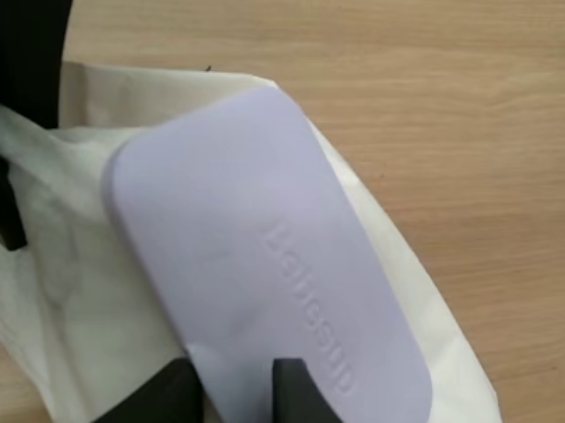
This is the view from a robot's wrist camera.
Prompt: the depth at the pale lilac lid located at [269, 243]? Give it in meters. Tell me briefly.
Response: The pale lilac lid located at [269, 243] is at a depth of 0.134 m.

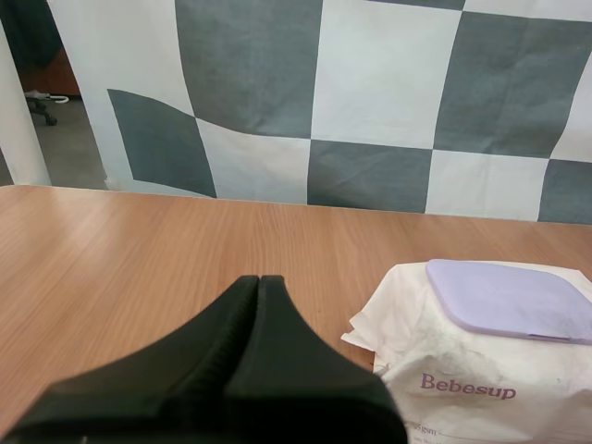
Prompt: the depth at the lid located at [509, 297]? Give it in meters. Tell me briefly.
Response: The lid located at [509, 297] is at a depth of 0.224 m.

